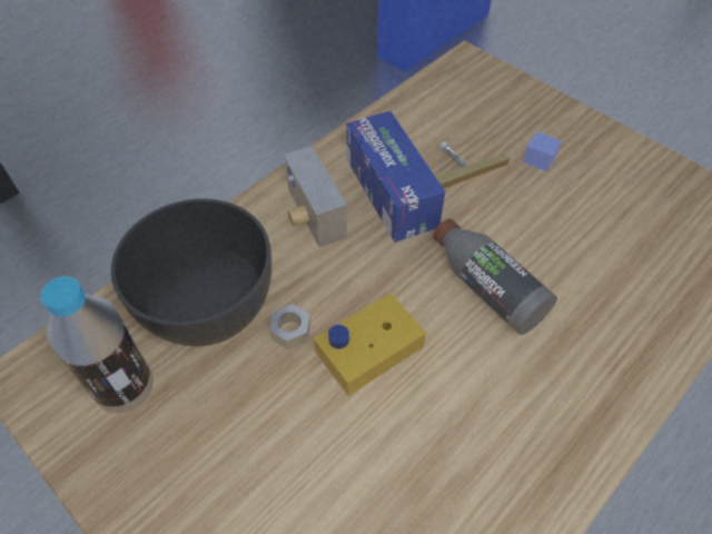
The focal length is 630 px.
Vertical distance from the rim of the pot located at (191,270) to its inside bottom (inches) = 2.6
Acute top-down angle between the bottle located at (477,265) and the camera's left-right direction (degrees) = 53
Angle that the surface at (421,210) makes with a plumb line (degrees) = 0
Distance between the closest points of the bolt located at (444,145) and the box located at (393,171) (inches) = 2.3
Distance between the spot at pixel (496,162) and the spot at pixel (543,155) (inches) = 2.3
